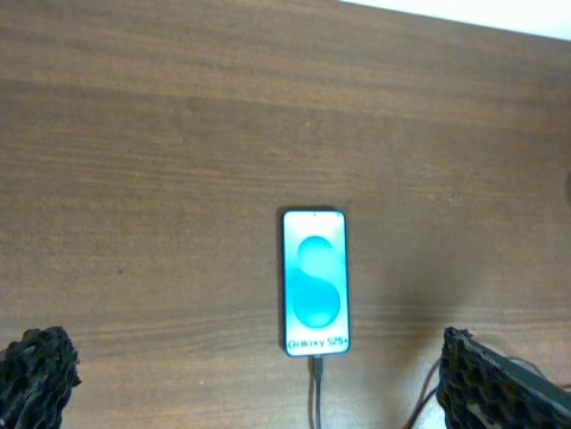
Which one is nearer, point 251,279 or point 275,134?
point 251,279

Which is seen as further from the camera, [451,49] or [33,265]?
[451,49]

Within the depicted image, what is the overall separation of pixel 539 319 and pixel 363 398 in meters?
0.272

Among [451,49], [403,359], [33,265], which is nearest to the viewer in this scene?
[33,265]

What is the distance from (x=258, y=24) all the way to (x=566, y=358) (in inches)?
23.18

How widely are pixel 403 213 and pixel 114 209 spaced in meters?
0.335

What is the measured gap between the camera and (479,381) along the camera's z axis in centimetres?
8.4

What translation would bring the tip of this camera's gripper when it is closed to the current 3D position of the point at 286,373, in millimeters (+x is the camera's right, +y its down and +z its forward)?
(6, 138, 324)

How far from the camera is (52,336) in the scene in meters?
0.085

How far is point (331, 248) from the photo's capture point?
0.440 m

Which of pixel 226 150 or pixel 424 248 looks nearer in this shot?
pixel 226 150

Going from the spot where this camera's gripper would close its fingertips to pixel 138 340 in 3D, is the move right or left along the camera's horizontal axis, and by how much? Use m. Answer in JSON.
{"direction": "left", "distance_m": 0.141}

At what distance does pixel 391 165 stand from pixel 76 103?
1.200 ft

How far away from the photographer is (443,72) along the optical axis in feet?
1.731

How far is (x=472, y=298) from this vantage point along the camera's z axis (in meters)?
0.499

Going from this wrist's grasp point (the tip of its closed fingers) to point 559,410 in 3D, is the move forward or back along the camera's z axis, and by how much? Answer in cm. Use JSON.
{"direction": "back", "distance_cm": 3.2}

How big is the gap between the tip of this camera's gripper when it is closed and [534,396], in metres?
0.056

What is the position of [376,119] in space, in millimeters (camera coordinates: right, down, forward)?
(113, -118, 489)

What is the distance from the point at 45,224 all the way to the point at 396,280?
38.9cm

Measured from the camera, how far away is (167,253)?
39.7 cm

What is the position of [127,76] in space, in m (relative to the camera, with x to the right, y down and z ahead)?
(-0.169, -0.148, 0.405)

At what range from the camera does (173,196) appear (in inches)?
15.94

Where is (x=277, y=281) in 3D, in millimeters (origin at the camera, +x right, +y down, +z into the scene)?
(-9, 74, 428)

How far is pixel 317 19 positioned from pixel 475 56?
0.234 metres

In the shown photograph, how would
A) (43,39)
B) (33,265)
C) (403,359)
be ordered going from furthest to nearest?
(403,359)
(43,39)
(33,265)

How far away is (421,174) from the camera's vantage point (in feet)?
1.636

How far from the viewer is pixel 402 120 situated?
19.67 inches
